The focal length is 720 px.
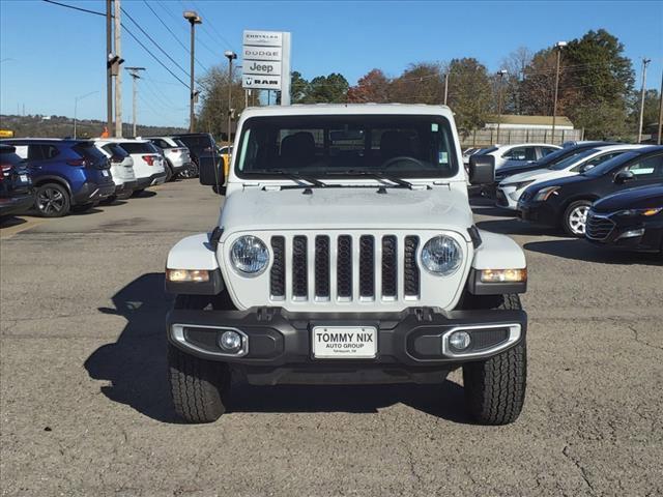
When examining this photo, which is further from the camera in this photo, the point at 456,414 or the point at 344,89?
the point at 344,89

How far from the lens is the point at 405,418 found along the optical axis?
180 inches

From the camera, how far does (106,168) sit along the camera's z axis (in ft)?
55.3

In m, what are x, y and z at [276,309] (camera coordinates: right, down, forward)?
(-0.30, 0.33, 3.87)

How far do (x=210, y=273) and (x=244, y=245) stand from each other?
0.24 meters

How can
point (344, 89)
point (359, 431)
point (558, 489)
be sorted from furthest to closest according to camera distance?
point (344, 89), point (359, 431), point (558, 489)

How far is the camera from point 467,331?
12.3 ft

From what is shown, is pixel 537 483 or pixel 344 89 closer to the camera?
pixel 537 483

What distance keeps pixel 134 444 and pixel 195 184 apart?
2525 cm

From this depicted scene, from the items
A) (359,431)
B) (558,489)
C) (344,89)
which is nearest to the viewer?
(558,489)

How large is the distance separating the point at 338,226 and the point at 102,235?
33.3ft

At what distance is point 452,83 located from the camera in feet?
240

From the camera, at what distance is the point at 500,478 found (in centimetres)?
371

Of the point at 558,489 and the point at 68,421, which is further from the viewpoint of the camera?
the point at 68,421

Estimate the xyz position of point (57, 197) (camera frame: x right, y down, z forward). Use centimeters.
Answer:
(-605, -113, 1595)

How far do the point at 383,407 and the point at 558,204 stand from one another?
27.7ft

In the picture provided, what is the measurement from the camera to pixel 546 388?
5.07 metres

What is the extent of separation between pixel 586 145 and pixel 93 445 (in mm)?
15510

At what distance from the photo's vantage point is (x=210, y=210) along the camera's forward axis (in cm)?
1784

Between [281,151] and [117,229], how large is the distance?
962 cm

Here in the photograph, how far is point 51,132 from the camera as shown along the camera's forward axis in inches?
3118

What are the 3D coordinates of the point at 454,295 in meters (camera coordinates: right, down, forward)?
(0.67, 0.26, 3.94)

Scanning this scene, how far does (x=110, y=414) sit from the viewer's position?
4676 mm
